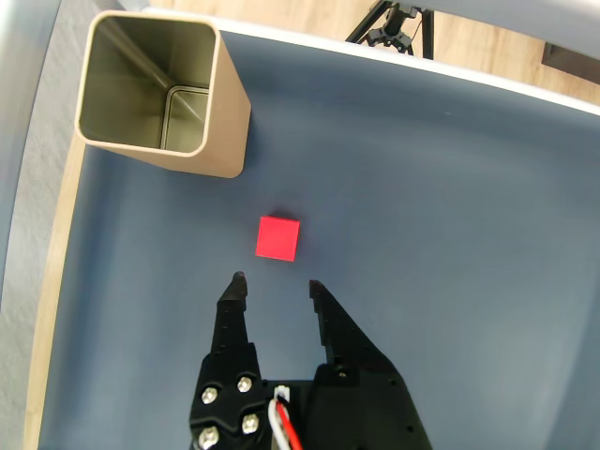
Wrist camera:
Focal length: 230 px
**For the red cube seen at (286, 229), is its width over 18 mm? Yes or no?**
yes

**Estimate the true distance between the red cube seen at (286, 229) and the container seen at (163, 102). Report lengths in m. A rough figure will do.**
0.14 m

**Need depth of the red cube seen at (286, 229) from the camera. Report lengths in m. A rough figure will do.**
0.17 m

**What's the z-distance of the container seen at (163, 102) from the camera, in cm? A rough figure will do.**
19 cm

